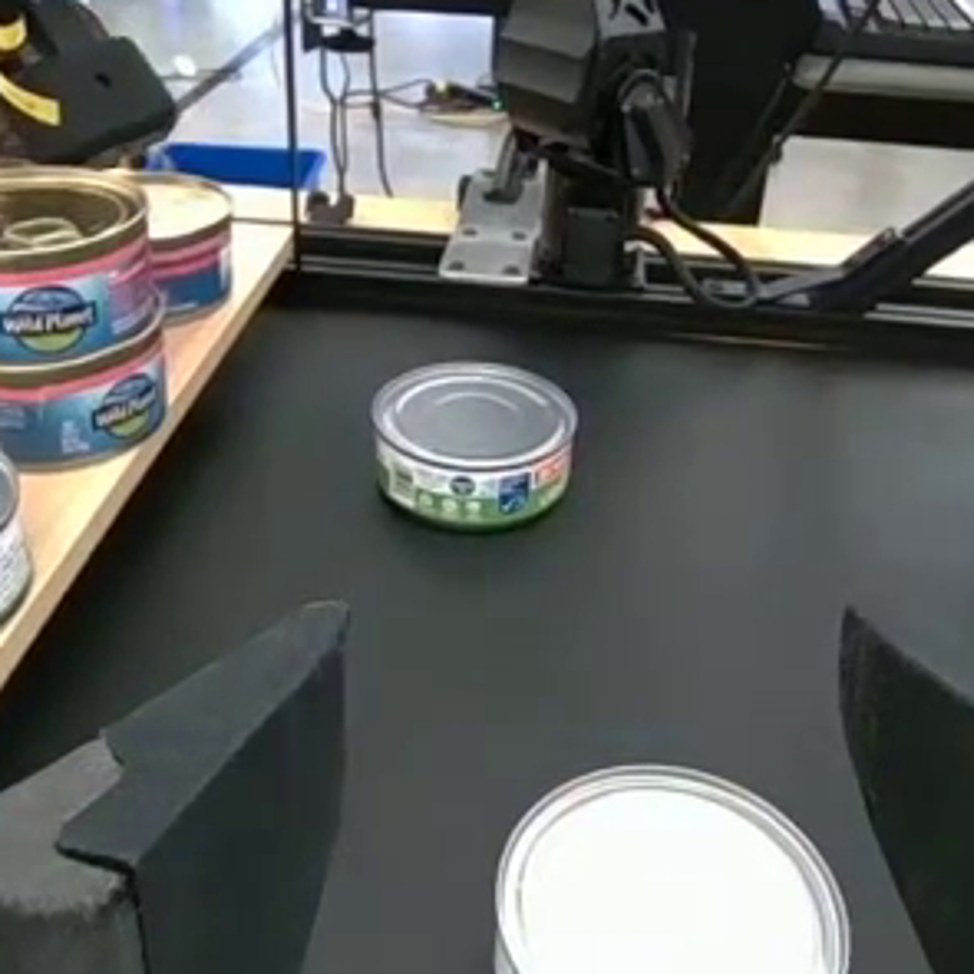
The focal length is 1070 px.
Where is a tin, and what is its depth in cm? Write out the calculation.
Pixel: (671, 949)
Edges: (496, 916), (846, 916)
Apparent span = 846 - 496 = 350 px
Physical span ≈ 8.5 cm
Distance = focal length * physical span / apparent span = 1070 * 8.5 / 350 = 26.0 cm
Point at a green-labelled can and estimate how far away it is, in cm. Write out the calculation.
Pixel: (473, 420)
Edges: (378, 447), (572, 447)
Apparent span = 572 - 378 = 194 px
Physical span ≈ 7.9 cm
Distance = focal length * physical span / apparent span = 1070 * 7.9 / 194 = 43.6 cm
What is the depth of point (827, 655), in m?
0.386
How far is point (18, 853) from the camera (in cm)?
6.1
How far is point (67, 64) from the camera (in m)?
0.414
